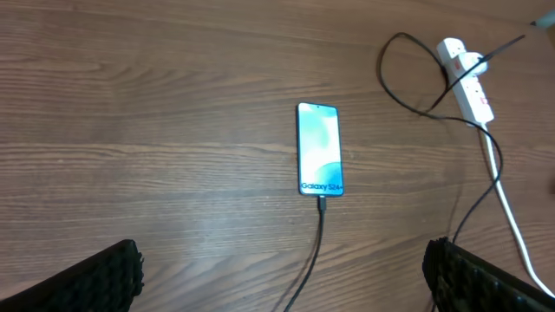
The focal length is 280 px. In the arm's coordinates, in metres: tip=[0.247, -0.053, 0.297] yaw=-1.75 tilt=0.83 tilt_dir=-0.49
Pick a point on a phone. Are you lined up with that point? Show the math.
Phone: pixel (321, 165)
Where the gripper would land, going straight down: (203, 252)
Offset right in the image ≈ 0.173 m
Offset up in the image ≈ 0.134 m
Image right, in the arm's axes = (cos(yaw), sin(yaw)) = (cos(-1.75), sin(-1.75)) = (-0.178, -0.984)
Image up, in the arm's axes = (-sin(yaw), cos(yaw)) = (0.984, -0.178)
Move = offset right × image right + offset up × image up = 0.173 × (-0.178, -0.984) + 0.134 × (0.984, -0.178) = (0.101, -0.194) m
Goal = tip + move = (0.247, -0.053) + (0.101, -0.194) = (0.348, -0.247) m
Length of the move = √(0.101² + (-0.194)²) = 0.219 m
Lined up (within 0.02 m)? 0.219 ≥ 0.02, so no
